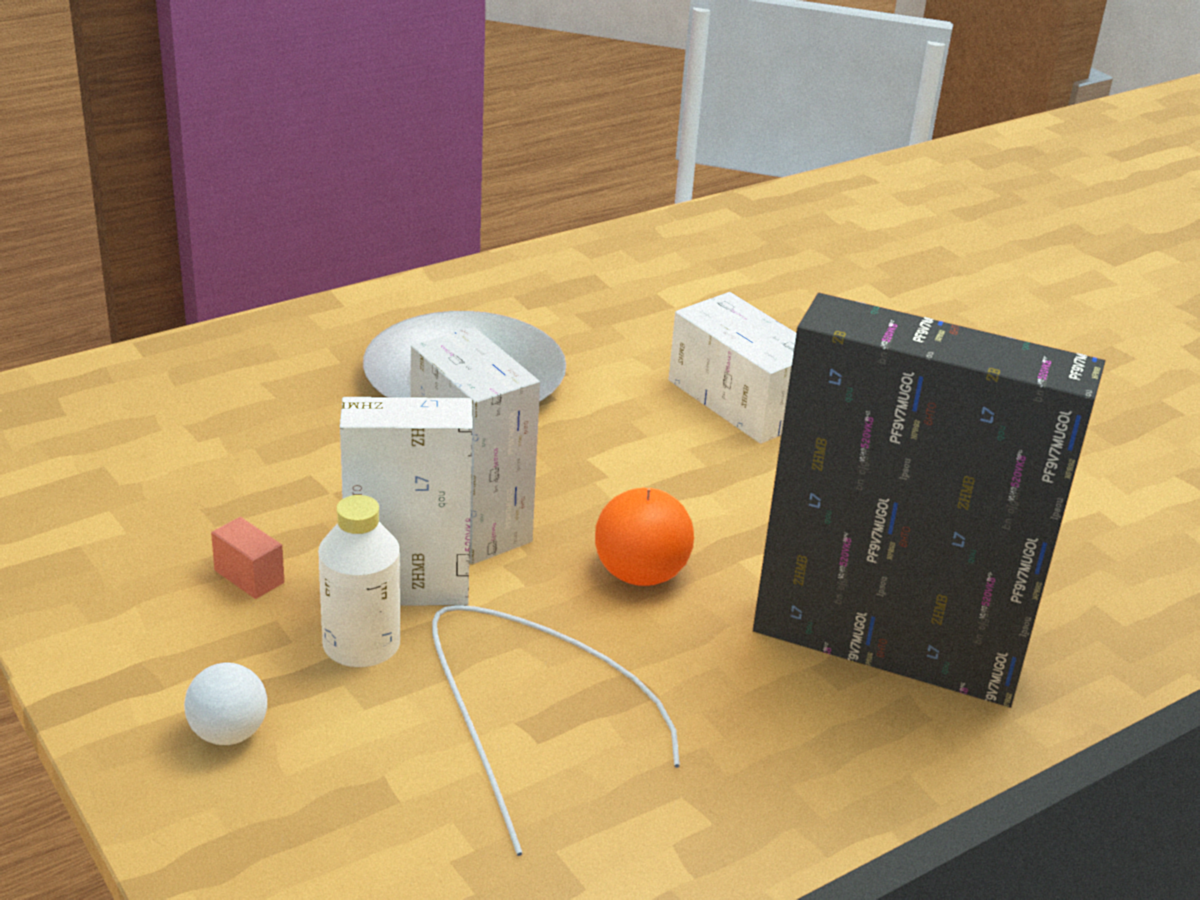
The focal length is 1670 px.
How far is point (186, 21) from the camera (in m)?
2.731
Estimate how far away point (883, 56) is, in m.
2.678
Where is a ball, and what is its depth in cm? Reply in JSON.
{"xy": [225, 704], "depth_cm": 114.3}
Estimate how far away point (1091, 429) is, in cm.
158.6
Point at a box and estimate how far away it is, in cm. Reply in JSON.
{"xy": [734, 363], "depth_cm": 152.3}
